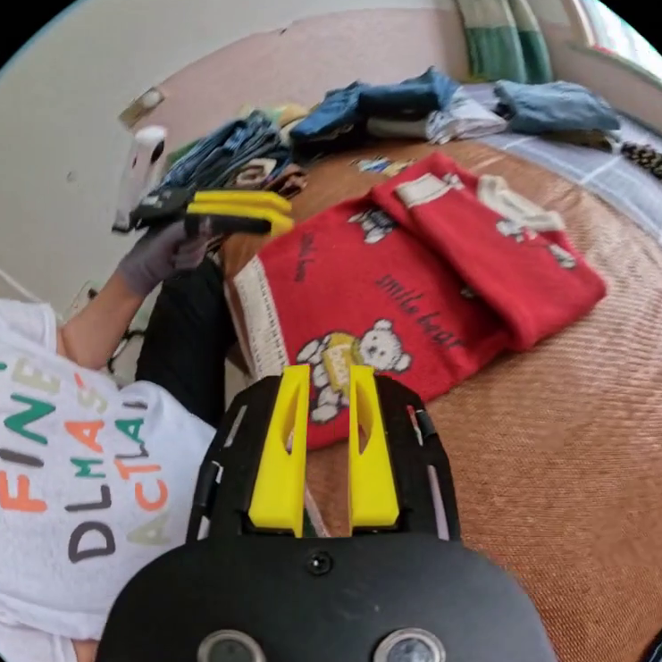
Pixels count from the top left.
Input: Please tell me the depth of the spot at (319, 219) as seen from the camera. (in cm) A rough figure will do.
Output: 52 centimetres or so.
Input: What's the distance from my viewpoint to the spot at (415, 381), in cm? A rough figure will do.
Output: 29 centimetres or so.
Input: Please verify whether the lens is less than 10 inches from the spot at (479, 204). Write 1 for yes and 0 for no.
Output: 0
